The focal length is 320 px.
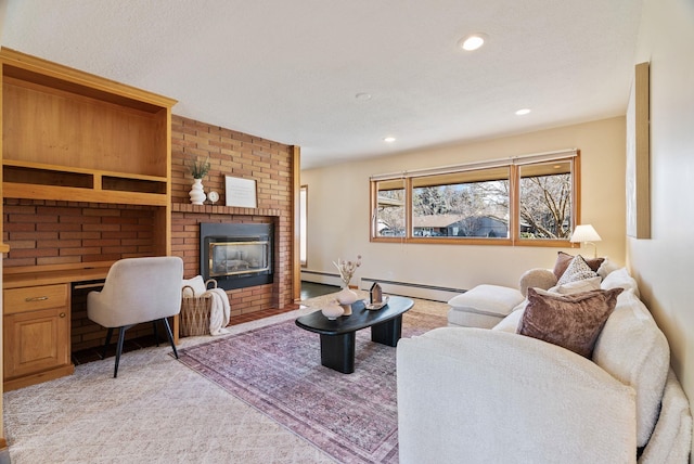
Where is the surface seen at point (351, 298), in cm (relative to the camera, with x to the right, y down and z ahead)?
(4, 56, 269)

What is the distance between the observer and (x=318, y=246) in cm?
658

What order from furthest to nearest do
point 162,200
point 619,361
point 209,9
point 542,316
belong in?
point 162,200 > point 209,9 > point 542,316 > point 619,361

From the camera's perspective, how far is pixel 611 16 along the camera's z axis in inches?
72.9

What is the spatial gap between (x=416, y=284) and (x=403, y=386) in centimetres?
400

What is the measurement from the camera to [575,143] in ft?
12.6

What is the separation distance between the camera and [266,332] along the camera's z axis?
11.4 feet

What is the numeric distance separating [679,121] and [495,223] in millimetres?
3562

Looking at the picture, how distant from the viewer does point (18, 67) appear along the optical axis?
233 cm

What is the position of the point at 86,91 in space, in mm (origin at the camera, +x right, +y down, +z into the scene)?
(-2261, -1217, 2764)

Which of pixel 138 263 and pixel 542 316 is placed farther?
pixel 138 263

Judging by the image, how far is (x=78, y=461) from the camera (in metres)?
1.57

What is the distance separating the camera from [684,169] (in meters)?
1.01

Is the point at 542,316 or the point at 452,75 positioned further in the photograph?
the point at 452,75

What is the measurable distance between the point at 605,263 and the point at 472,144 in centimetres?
243

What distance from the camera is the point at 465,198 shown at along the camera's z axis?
475cm

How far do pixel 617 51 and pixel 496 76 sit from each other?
77 cm

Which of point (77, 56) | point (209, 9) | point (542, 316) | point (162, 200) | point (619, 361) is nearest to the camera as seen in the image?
point (619, 361)

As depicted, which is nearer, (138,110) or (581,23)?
(581,23)

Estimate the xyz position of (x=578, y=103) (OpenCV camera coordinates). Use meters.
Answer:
(2.31, -1.28, 3.19)

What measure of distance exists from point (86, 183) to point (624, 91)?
4.98m

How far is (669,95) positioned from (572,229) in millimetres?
3112

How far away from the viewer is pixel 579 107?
3.30m
